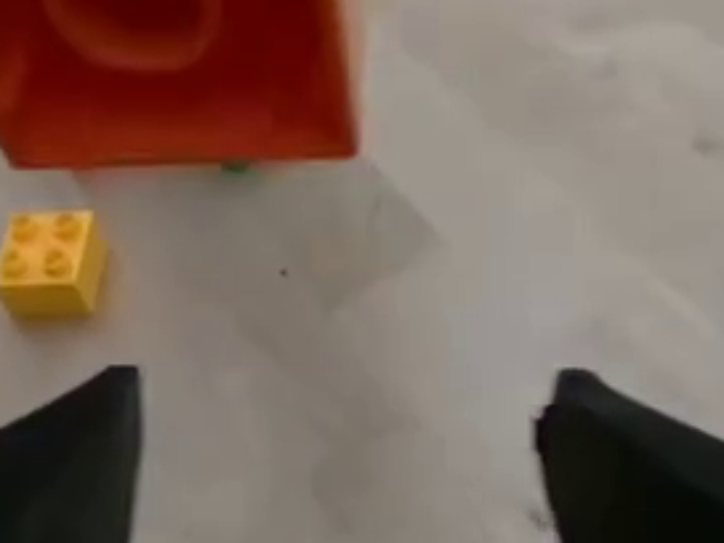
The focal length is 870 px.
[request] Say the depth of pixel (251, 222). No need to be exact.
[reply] approx. 12 inches
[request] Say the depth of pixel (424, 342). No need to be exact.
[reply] approx. 11 inches
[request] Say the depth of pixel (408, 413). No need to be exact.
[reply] approx. 11 inches
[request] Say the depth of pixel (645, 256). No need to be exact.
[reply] approx. 12 inches
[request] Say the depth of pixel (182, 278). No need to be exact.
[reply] approx. 12 inches
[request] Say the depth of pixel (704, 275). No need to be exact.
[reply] approx. 11 inches
